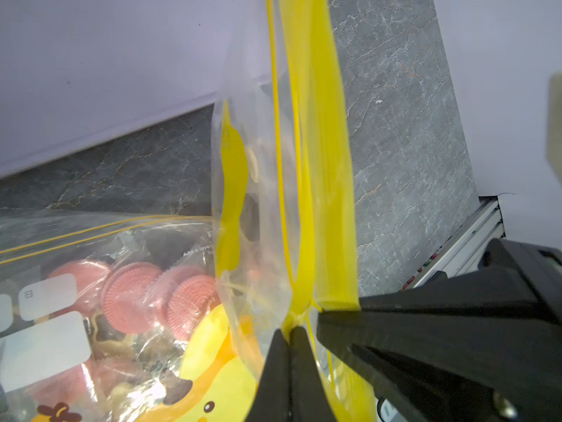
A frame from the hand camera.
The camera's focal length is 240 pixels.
(1) How far forward must the end effector still travel before its fingertips come level with the ziploc bag near <87, 327>? Roughly is fine. Don't use digits.
Solution: forty millimetres
(2) Fingertips to the yellow zip strip near <17, 258>, what's the distance? Roughly is fine. Don't use digits.
Solution: one hundred ninety millimetres
(3) Q: lateral offset of the ziploc bag near <87, 327> from the end effector's fingertips. Roughly is fine. Don't use digits.
Solution: left by one hundred twenty-five millimetres
